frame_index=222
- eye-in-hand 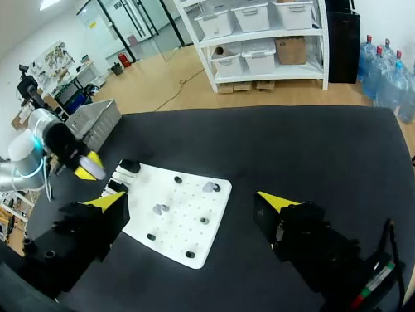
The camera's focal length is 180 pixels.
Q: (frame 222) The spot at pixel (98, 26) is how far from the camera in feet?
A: That's 9.5 feet.
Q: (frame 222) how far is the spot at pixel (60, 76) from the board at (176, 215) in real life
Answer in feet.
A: 15.1 feet or so.
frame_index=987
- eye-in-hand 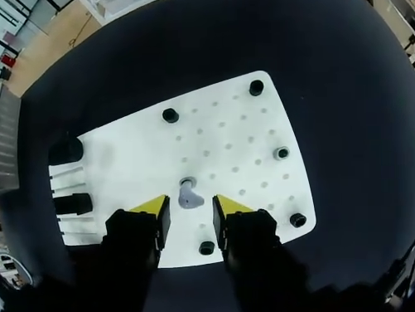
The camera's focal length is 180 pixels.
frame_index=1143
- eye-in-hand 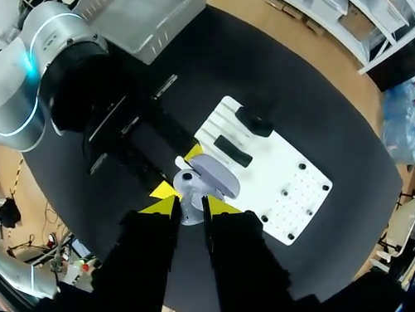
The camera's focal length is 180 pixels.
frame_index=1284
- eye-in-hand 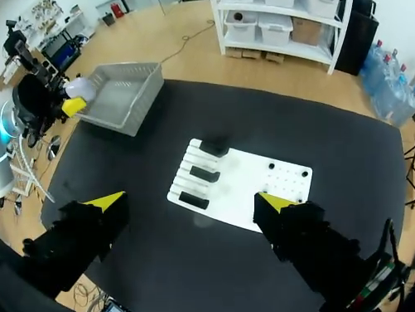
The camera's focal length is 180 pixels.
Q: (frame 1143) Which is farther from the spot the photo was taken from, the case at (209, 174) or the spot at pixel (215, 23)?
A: the spot at pixel (215, 23)
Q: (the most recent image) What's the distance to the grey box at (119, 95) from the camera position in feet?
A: Depth: 1.8 feet.
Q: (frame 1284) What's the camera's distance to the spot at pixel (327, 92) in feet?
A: Roughly 4.0 feet from the viewpoint.
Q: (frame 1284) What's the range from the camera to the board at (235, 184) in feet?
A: Close to 1.2 feet.
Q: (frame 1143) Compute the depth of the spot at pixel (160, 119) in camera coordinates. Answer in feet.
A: I'd say 0.5 feet.
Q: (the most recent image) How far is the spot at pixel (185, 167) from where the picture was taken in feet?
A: Estimated at 1.3 feet.
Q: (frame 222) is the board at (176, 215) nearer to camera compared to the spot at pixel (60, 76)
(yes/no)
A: Yes.
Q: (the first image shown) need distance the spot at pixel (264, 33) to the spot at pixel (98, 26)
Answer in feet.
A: roughly 14.3 feet
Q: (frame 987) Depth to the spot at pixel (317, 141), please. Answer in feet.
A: The camera is 0.5 feet from the spot at pixel (317, 141).
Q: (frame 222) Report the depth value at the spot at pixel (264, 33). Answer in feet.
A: Its depth is about 3.5 feet.
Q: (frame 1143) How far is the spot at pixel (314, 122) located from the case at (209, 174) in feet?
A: Estimated: 1.0 feet.
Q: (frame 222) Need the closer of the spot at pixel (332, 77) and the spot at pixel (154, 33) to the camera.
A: The spot at pixel (332, 77) is nearer.
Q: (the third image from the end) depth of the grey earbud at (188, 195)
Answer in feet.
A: About 0.4 feet from the camera.
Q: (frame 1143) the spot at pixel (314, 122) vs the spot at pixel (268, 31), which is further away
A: The spot at pixel (268, 31) lies farther out.
